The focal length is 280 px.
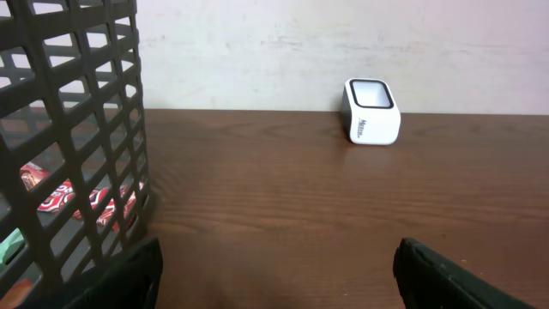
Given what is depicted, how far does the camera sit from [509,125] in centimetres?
61.1

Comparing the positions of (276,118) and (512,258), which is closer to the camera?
(512,258)

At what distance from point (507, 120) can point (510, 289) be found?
20.54 inches

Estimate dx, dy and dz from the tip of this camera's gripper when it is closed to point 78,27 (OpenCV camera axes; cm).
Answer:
(-10.6, -10.3, 5.4)

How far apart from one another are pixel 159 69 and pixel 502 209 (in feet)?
2.056

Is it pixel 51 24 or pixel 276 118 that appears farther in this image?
pixel 276 118

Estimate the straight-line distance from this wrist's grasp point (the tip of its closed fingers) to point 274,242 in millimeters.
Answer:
220

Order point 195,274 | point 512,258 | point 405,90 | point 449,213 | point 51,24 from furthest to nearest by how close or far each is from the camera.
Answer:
point 405,90, point 449,213, point 512,258, point 195,274, point 51,24

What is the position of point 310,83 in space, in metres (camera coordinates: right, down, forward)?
(0.071, -0.152, 0.594)

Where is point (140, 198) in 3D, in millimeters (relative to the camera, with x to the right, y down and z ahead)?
(-141, 45, 286)

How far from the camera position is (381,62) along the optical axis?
579mm

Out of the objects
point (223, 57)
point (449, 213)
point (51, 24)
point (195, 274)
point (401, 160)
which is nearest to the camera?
point (51, 24)

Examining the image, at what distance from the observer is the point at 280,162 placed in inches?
17.34

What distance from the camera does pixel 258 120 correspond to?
0.566 metres

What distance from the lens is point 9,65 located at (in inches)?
10.63

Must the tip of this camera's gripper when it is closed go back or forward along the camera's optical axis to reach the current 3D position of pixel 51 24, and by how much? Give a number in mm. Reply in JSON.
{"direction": "forward", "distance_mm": 33}

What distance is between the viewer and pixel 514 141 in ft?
1.804

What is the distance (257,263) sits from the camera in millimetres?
282

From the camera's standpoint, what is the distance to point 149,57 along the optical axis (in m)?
0.549

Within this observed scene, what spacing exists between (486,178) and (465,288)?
1.525 ft

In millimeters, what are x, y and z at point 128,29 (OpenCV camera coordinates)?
(-116, -98, 215)

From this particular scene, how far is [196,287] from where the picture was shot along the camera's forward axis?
0.257 meters

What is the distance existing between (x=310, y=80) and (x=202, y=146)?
27.3 centimetres

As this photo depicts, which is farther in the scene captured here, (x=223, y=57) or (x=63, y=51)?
(x=223, y=57)

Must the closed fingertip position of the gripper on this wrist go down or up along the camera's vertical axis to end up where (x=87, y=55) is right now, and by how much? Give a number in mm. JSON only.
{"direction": "up", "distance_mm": 92}

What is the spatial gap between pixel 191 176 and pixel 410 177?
0.327m

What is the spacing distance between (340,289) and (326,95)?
0.435m
